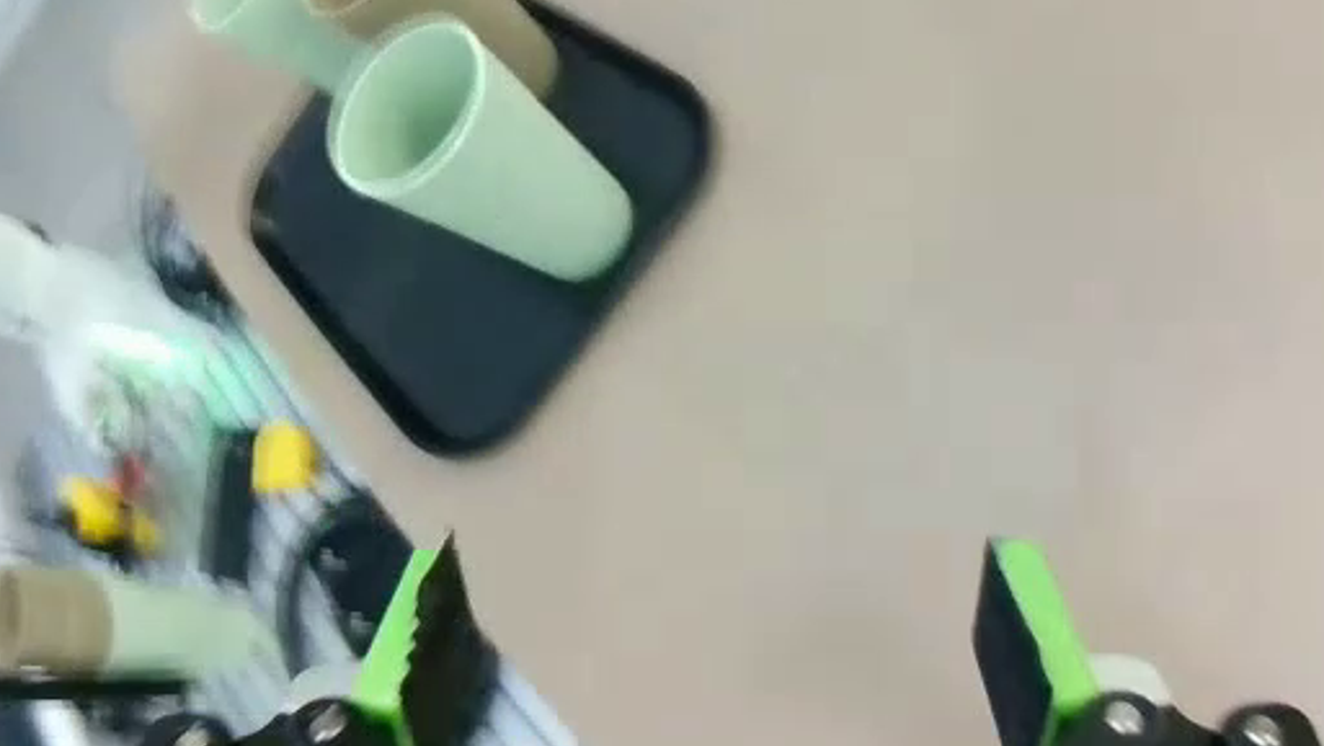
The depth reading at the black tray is 21.5 inches.
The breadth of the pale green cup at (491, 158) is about 2.9 inches.
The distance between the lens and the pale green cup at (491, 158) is 15.6 inches.
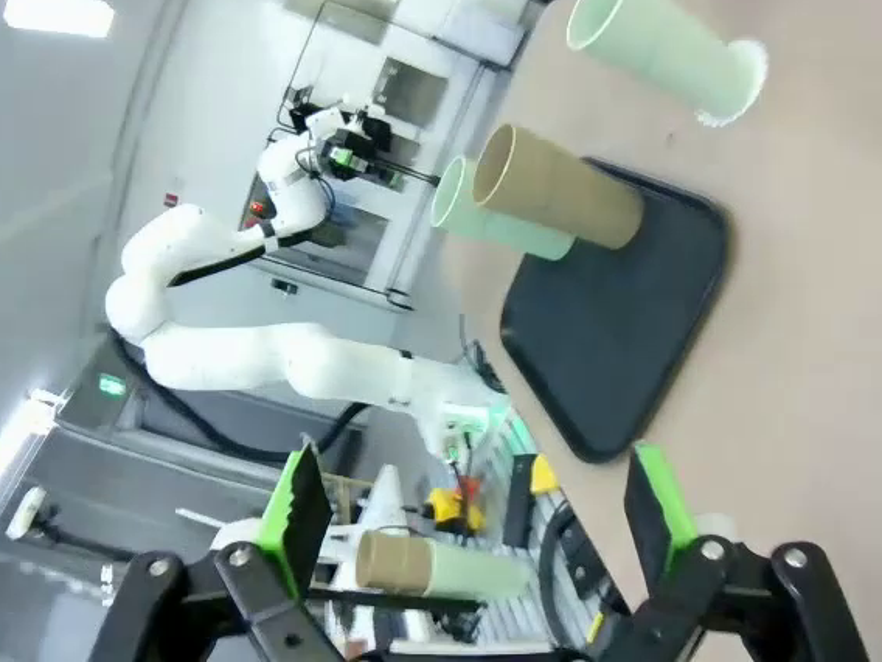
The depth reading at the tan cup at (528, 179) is 19.1 inches.
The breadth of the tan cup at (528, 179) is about 2.8 inches.
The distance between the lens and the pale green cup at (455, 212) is 23.6 inches.
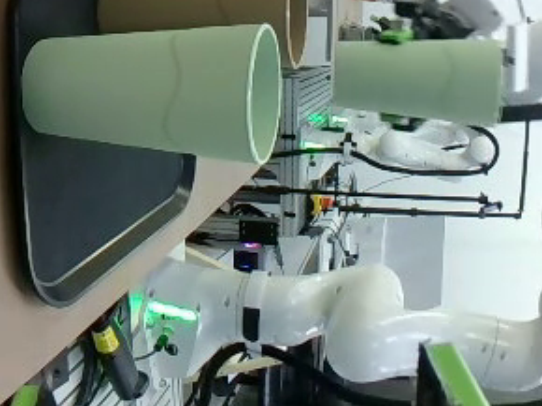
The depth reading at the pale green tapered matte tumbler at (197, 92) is 14.6 inches.
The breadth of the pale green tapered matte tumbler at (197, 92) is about 2.7 inches.
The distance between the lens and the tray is 21.3 inches.
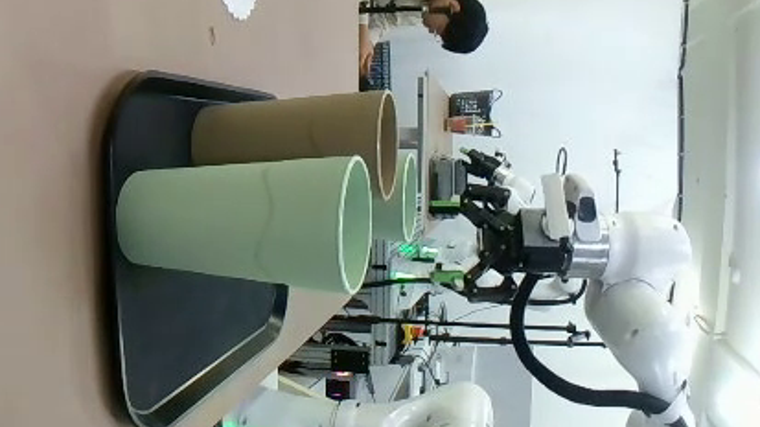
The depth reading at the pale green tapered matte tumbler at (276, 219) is 14.6 inches.
